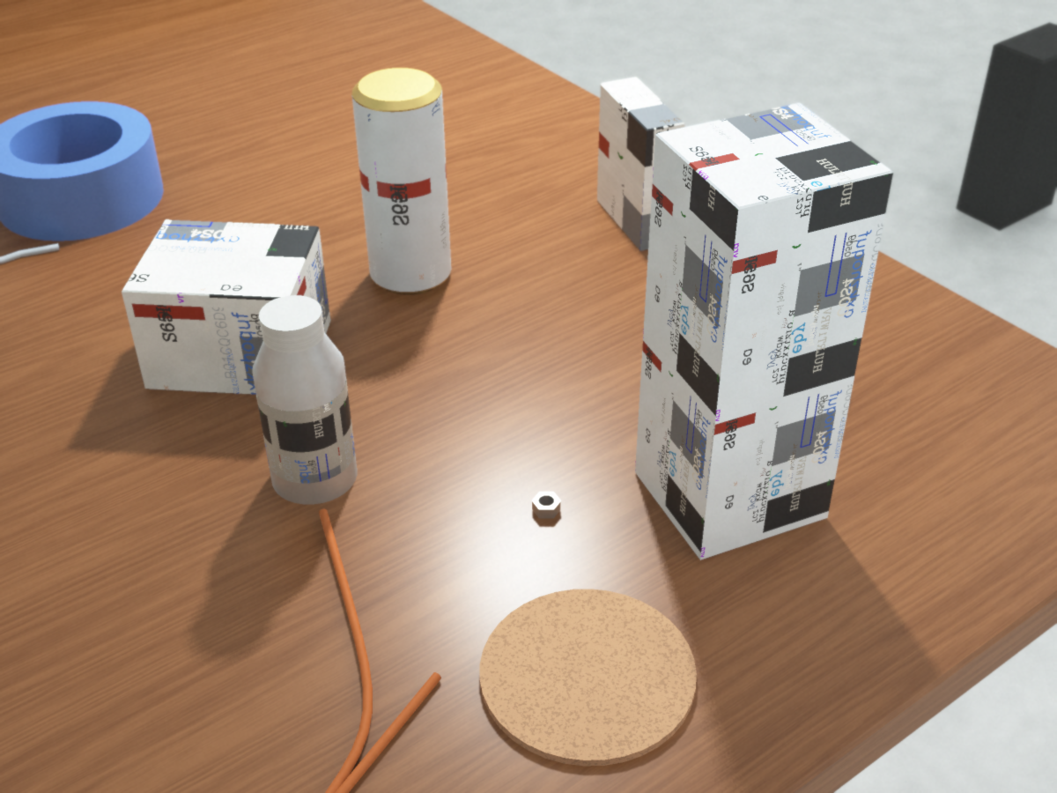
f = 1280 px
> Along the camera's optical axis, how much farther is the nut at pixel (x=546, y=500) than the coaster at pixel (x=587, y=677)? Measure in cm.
9.2 centimeters
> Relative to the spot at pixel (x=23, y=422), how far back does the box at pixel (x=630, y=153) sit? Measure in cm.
11.4 centimeters
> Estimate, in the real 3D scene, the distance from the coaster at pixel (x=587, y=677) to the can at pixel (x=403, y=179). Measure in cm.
33.5 centimeters
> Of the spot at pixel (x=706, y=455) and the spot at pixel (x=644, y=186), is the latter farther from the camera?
Yes
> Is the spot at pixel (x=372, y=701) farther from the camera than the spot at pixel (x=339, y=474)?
No
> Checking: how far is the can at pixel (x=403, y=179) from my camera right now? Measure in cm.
76.5 centimeters
